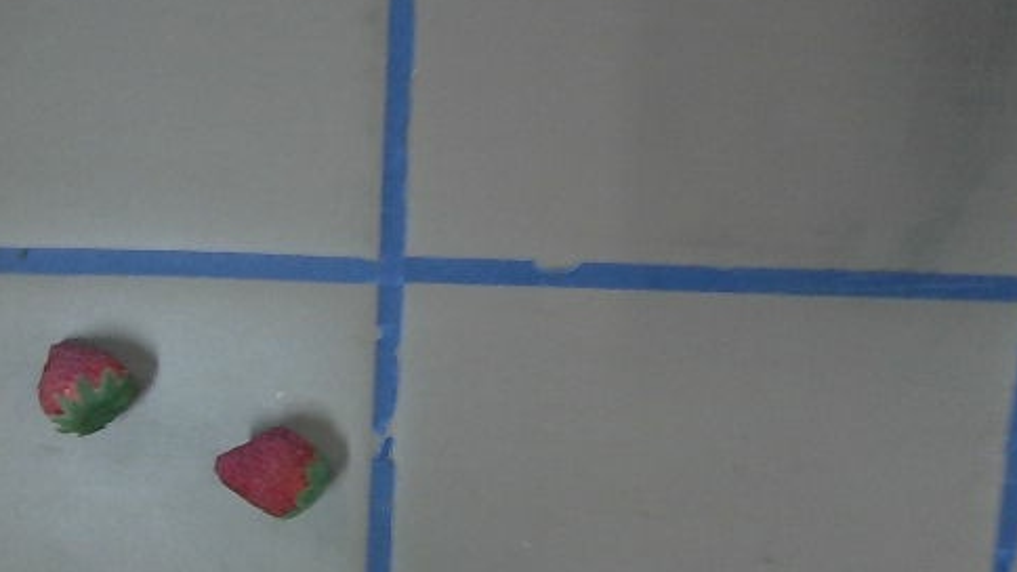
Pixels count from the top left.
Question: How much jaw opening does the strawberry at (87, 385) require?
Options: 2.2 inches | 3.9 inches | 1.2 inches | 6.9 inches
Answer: 1.2 inches

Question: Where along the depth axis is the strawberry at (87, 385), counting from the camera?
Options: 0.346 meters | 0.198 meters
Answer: 0.346 meters

